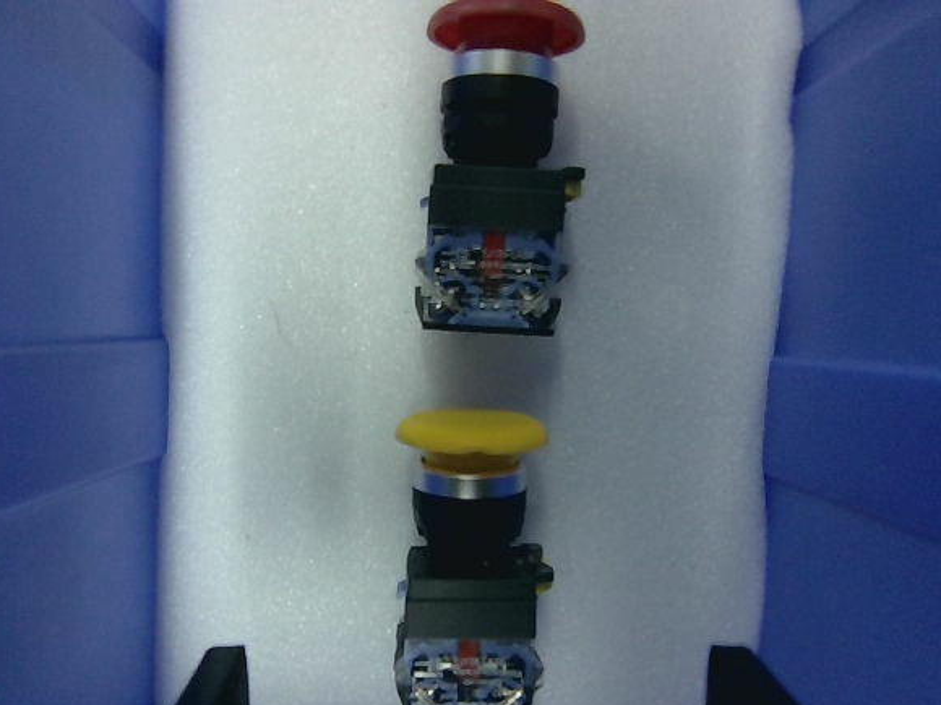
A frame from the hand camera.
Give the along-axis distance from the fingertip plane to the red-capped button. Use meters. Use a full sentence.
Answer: The approach depth from the fingertips to the red-capped button is about 0.029 m.
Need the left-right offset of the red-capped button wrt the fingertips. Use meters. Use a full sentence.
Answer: The arm's lateral step to align the jaws with the red-capped button is 0.010 m right.
